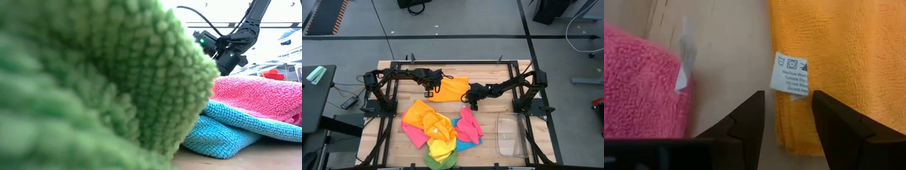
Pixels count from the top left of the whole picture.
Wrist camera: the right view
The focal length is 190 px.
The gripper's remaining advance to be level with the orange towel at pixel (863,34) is 2.4 centimetres.
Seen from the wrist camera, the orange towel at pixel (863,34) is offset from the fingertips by 4.6 centimetres to the right.
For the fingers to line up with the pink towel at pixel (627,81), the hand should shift 7.9 centimetres to the left.
